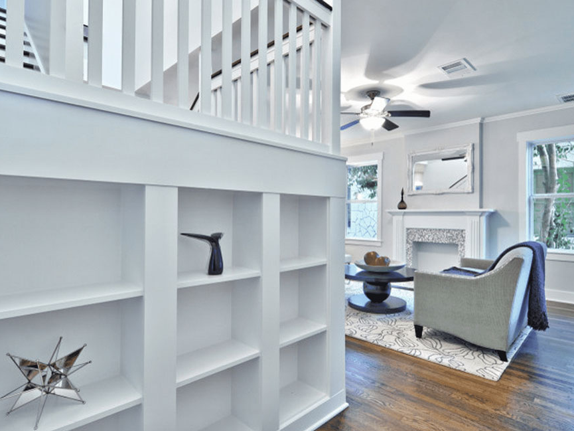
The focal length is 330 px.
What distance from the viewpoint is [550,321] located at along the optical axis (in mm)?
3461

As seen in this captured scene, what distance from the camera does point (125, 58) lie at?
45.5 inches

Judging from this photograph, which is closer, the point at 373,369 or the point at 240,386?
the point at 240,386

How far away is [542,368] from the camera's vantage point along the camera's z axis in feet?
7.83

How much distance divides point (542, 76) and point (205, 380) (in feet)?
13.5

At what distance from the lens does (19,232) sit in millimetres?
1059

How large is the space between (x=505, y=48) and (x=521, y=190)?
2401mm

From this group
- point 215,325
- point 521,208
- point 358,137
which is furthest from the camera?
point 358,137

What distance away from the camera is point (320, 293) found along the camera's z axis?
189 cm

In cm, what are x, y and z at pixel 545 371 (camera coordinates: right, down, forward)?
(186, 112, 235)

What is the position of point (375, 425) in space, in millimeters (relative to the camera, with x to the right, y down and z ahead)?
(479, 1138, 1781)

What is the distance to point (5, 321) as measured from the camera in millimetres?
1049

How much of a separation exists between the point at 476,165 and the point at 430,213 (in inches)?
37.1

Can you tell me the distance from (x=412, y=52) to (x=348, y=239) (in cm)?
401

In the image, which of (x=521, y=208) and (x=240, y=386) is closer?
(x=240, y=386)

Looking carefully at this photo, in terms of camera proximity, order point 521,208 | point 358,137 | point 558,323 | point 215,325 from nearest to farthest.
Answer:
point 215,325 < point 558,323 < point 521,208 < point 358,137

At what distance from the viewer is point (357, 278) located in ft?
11.5

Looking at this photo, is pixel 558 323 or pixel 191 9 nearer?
pixel 191 9

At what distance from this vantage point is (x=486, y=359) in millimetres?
2525

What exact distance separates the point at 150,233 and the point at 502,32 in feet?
9.90

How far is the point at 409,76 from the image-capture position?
342 cm

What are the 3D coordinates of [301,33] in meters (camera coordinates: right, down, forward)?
(0.08, -1.04, 1.88)

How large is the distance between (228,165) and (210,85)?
1.17 feet
